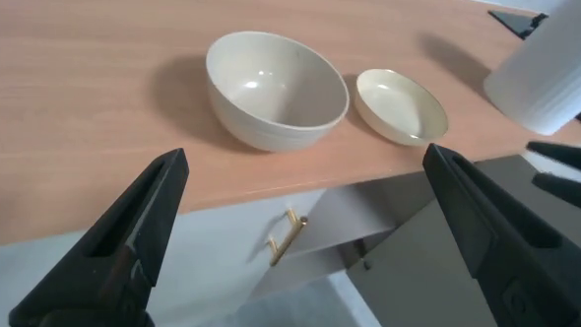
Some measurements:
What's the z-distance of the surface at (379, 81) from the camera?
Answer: ~45.9 cm
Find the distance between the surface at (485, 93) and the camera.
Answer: ~61.0 cm
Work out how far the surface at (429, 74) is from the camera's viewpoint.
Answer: ~57.6 cm
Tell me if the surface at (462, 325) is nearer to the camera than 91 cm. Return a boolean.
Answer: True
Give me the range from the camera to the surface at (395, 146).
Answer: ~37.2 cm
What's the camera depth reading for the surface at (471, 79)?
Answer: ~63.2 cm
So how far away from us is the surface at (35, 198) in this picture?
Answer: ~19.3 cm
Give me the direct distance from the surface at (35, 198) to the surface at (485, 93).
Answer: ~68.3 cm
